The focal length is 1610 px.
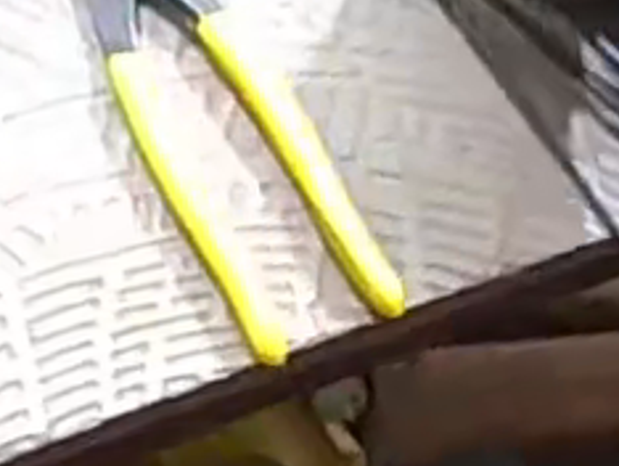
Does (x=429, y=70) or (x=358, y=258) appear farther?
(x=429, y=70)

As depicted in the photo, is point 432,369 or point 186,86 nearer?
point 186,86

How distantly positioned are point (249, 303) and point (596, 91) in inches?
5.39

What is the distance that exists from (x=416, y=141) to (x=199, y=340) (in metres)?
0.094

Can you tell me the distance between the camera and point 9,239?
44.6 centimetres

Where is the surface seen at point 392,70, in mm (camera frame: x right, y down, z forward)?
(25, -50, 494)

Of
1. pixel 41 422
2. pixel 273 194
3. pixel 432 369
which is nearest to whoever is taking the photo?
pixel 41 422

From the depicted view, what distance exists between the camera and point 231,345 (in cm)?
43.7

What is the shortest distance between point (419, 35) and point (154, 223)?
10.8 cm

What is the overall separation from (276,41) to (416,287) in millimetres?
91

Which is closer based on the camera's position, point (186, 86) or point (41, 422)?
point (41, 422)

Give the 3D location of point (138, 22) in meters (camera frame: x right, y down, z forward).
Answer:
(-0.052, -0.064, 0.487)

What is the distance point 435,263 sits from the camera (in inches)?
18.00

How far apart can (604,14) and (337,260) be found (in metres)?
0.122

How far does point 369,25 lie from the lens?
19.73 inches

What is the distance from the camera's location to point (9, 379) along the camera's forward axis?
1.391 ft

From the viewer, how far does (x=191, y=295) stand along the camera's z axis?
44.3cm

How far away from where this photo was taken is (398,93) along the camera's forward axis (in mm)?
489

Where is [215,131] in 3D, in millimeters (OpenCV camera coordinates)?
(-28, -30, 474)

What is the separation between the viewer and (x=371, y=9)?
19.86 inches

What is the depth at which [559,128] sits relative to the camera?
0.487 metres

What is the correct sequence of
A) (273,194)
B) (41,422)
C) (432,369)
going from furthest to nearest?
(432,369) > (273,194) > (41,422)

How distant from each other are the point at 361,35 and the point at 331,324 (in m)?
0.101
